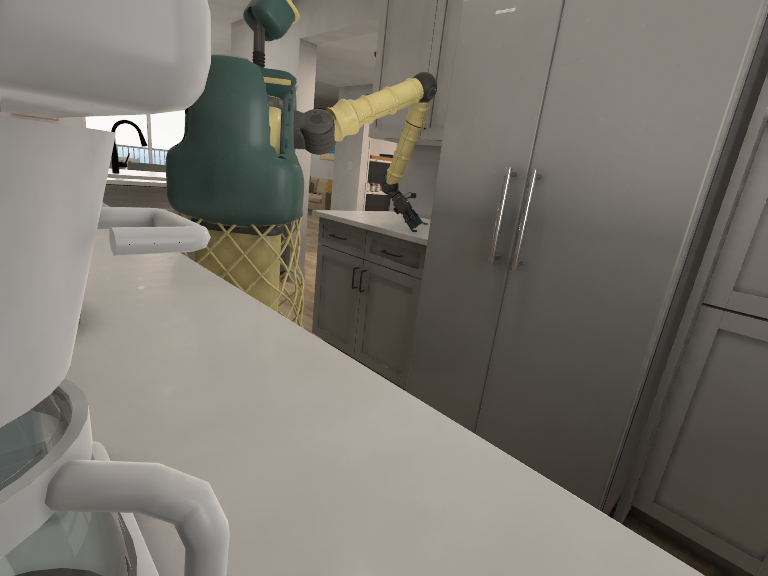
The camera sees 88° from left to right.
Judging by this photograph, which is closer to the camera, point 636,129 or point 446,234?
point 636,129

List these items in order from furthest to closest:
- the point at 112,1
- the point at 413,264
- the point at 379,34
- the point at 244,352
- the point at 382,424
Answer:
the point at 379,34 → the point at 413,264 → the point at 244,352 → the point at 382,424 → the point at 112,1

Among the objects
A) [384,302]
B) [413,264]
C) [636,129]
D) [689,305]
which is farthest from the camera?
[384,302]

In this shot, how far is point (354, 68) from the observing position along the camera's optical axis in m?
4.241

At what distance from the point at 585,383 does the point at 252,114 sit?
135.2cm

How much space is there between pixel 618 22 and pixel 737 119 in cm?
42.2

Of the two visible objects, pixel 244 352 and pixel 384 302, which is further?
pixel 384 302

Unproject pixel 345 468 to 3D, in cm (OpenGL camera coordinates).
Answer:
(-3.7, -17.5, -38.5)

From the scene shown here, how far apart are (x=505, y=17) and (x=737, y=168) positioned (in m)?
0.860

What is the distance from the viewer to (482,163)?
148.9cm

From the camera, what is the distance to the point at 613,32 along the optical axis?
1144mm

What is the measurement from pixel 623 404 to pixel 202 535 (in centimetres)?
139.9

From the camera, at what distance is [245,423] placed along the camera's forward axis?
0.433 metres

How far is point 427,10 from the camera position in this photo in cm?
211.5

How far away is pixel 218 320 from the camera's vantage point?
2.256 ft

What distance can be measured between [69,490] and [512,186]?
4.810 feet

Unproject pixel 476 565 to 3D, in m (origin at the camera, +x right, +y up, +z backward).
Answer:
(0.070, -0.211, -0.304)

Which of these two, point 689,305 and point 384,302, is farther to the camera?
point 384,302

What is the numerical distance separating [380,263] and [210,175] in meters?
1.052

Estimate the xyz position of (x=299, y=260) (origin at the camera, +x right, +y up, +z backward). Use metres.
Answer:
(-0.860, 0.280, -4.056)

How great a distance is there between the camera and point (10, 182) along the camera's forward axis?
94 millimetres

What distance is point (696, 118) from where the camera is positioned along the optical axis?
1.037m

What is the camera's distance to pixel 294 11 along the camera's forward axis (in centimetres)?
137.3
